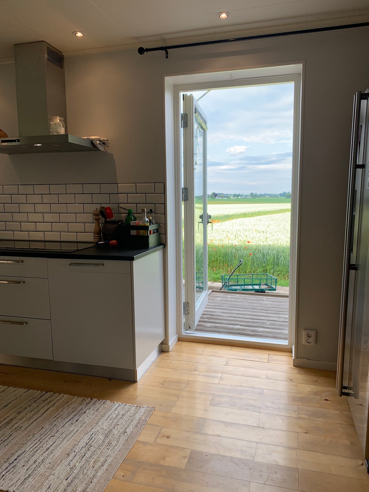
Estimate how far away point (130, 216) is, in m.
2.650
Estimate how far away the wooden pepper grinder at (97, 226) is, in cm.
279.5
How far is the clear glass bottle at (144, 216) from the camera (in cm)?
258.2
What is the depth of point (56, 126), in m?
2.688
